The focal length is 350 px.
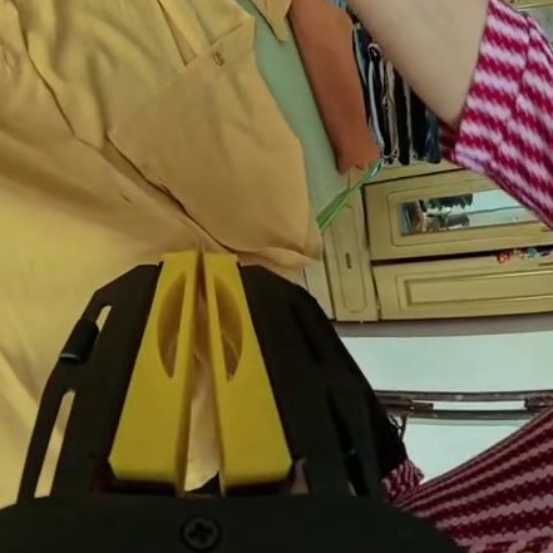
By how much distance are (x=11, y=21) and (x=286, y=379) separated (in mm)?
220

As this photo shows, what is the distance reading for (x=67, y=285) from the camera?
147mm

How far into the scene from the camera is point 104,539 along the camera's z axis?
42 mm

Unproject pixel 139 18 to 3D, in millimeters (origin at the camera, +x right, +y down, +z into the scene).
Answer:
(-96, -201, 214)

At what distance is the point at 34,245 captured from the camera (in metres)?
0.14

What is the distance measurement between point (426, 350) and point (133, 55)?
1719 mm

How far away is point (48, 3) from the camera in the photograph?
0.468 feet

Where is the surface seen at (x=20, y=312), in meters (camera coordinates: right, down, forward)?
(-0.112, 0.017, 0.128)

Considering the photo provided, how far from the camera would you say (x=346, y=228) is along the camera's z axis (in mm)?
1579

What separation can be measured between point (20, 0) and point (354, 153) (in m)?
0.59

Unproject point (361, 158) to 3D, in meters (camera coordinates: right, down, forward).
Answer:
(0.168, -0.221, 0.653)

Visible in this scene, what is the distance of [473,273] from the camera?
143.1 centimetres

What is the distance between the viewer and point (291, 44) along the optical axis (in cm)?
52.8

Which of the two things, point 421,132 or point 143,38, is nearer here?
point 143,38

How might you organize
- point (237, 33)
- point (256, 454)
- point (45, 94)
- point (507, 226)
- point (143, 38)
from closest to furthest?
point (256, 454) < point (45, 94) < point (143, 38) < point (237, 33) < point (507, 226)

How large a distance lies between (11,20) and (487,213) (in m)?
1.61

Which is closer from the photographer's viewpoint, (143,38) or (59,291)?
(59,291)

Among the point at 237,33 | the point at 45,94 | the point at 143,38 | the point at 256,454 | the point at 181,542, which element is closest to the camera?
the point at 181,542

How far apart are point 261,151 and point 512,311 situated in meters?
1.59

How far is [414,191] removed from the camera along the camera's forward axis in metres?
1.42

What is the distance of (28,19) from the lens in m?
0.13

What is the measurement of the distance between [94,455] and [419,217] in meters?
1.55
